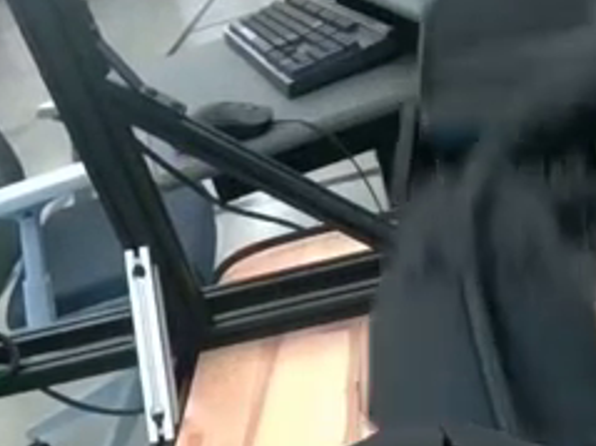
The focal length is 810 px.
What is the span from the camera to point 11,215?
4.816ft

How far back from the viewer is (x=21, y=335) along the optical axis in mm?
776

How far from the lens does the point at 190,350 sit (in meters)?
0.685

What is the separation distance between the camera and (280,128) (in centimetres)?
92.7

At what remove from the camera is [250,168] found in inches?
24.28

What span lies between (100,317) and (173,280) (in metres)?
0.122

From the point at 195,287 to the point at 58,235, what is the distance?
3.207ft

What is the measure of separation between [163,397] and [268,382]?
0.080 meters

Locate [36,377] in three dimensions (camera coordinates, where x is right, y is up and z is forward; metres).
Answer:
(-0.232, -0.139, 0.730)

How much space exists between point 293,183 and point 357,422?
0.619ft

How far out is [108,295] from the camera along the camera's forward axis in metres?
1.589

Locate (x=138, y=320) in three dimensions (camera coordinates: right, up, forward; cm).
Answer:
(-12.2, -7.7, 63.4)

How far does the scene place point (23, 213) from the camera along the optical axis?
1490 millimetres

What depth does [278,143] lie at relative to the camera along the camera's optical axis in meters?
0.899

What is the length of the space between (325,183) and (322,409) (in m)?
0.390

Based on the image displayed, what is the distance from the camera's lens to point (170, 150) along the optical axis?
0.657 meters

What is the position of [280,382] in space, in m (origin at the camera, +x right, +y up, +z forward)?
(-0.013, -0.123, 0.616)
